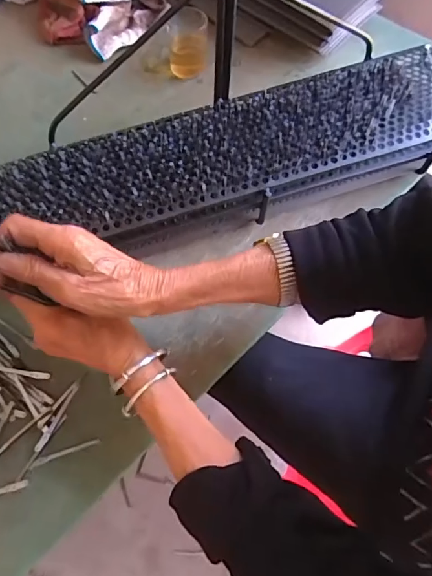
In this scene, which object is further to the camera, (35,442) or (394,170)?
(394,170)

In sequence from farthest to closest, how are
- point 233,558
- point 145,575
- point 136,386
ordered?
point 145,575 > point 136,386 > point 233,558

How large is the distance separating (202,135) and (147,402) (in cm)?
28.6

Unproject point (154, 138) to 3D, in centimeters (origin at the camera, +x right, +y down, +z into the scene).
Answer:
(-7.1, -17.4, 48.1)

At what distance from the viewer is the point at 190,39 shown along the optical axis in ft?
2.012

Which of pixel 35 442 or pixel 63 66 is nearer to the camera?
pixel 35 442

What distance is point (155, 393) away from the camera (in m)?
0.381

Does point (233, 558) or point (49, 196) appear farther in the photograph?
point (49, 196)

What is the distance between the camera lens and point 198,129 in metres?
0.480

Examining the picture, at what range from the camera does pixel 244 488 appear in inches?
13.80

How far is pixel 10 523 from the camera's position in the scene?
15.90 inches

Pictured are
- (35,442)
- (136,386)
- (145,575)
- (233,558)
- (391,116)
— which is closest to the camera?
(233,558)

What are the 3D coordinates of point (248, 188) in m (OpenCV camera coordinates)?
(0.034, -0.109, 0.465)

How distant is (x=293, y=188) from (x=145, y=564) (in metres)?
0.816

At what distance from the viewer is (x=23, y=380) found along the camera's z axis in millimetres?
449

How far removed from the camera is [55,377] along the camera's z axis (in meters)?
0.452

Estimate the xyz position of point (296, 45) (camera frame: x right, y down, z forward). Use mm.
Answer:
(122, -371, 635)

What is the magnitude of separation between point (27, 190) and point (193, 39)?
14.04 inches

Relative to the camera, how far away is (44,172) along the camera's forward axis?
460mm

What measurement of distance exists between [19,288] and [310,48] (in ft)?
1.803

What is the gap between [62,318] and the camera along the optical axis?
37.2 cm

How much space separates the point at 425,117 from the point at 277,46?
0.865 ft

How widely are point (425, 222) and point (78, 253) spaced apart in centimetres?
27.0
